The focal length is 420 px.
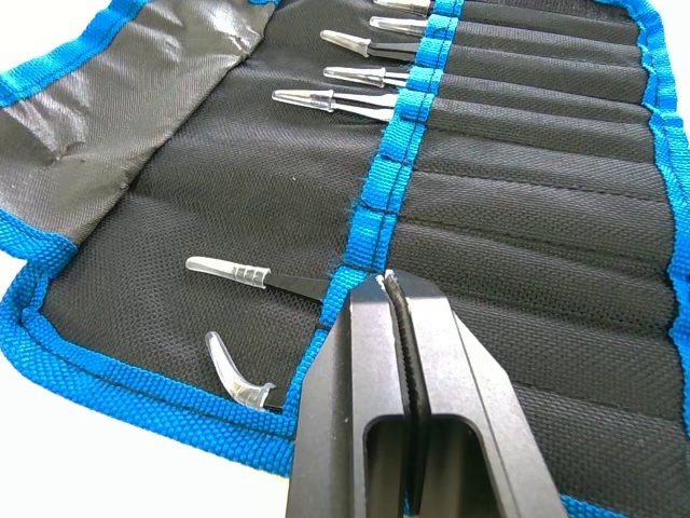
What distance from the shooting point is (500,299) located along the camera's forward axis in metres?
0.11

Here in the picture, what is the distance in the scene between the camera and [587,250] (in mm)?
113

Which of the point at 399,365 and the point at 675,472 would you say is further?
the point at 675,472

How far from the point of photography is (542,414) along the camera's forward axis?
3.63 inches

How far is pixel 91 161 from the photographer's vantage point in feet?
0.45

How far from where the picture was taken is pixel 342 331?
7.1 cm

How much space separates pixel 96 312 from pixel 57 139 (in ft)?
0.22

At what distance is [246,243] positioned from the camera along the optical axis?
0.12 metres

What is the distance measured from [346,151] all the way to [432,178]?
0.03 m

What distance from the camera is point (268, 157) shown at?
13.5cm

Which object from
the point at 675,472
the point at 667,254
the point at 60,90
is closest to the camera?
the point at 675,472

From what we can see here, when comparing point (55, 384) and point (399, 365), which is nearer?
point (399, 365)

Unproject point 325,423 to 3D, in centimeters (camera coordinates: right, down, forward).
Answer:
(-0.3, 2.3, 5.8)

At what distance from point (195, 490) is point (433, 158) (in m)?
0.11

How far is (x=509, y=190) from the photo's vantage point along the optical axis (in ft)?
0.41

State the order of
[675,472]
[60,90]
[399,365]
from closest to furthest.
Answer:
[399,365] < [675,472] < [60,90]

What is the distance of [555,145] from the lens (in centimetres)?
14.1

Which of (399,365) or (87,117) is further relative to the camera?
(87,117)

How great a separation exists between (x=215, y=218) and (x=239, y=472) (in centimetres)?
7.1

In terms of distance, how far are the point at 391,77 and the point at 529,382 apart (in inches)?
4.75

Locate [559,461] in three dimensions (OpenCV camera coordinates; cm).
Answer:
(4.5, 4.3, 8.8)

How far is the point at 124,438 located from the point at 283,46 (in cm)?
15.9

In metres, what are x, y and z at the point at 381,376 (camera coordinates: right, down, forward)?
(0.005, 0.017, 0.061)
